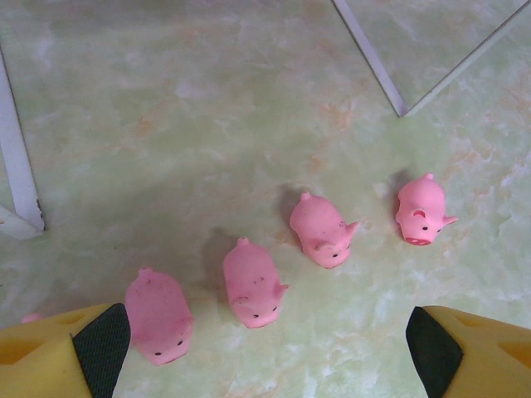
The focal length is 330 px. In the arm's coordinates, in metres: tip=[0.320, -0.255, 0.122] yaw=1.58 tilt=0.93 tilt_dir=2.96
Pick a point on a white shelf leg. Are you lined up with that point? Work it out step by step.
White shelf leg: at (21, 166)
Spot straight below the gripper: (225, 317)
Error right in the picture ≈ -0.127 m
Error up in the picture ≈ 0.080 m
Picture right, in the arm's axes = (cos(yaw), sin(yaw)) = (cos(1.58), sin(1.58)) = (-0.009, 1.000)
Picture up, in the arm's axes = (-sin(yaw), cos(yaw)) = (-1.000, -0.009)
Move = error right * picture right + error up * picture up = -0.127 * (-0.009, 1.000) + 0.080 * (-1.000, -0.009) = (-0.079, -0.128) m
New position = tip + move = (0.320, -0.255) + (-0.079, -0.128) = (0.241, -0.383) m
Length of the move = sqrt((-0.079)^2 + (-0.128)^2) = 0.150 m
Lined up (within 0.02 m)? 0.150 >= 0.02, so no
